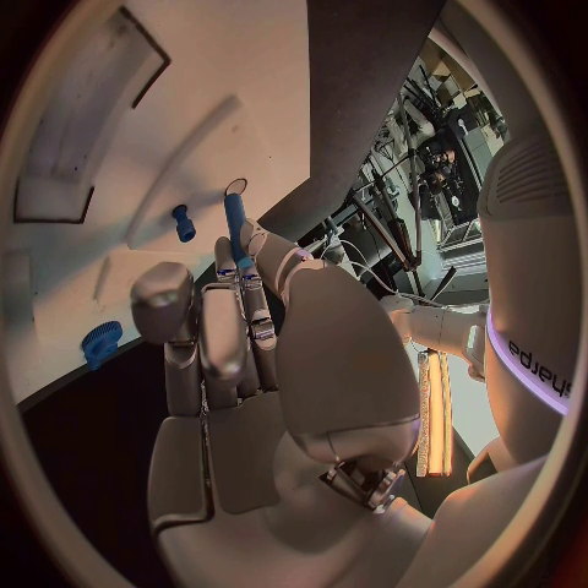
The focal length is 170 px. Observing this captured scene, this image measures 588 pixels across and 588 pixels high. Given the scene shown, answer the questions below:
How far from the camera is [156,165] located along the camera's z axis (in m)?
0.06

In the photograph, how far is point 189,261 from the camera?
0.18 meters

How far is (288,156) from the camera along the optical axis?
0.476 ft

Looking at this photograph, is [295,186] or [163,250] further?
[295,186]

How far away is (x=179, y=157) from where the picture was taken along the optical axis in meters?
0.07

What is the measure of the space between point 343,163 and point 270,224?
0.529 ft

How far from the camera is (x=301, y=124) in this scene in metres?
0.11

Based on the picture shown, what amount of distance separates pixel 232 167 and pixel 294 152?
7.3 centimetres

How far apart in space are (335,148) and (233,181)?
6.01 inches

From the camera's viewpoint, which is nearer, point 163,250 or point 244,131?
point 244,131

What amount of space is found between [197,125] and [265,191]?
0.383 feet

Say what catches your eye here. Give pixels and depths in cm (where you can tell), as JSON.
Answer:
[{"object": "slim blue pin", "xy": [234, 226]}, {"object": "short blue peg", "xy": [183, 221], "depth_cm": 9.9}]

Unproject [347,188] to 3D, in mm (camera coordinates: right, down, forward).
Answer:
(159, -233, 406)

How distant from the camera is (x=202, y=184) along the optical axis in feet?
0.33

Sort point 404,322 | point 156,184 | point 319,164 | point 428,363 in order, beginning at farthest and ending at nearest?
point 428,363, point 404,322, point 319,164, point 156,184

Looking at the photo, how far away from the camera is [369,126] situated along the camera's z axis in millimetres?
174

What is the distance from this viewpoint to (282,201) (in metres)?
0.24

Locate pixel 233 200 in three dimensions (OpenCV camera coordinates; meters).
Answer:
(-0.047, -0.062, 0.125)
